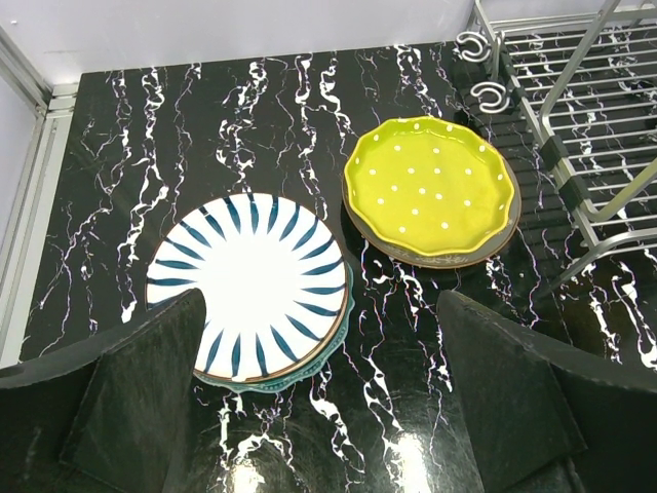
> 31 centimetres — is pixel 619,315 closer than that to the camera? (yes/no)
no
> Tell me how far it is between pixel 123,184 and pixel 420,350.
around 0.42 metres
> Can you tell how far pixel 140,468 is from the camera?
around 0.10 metres
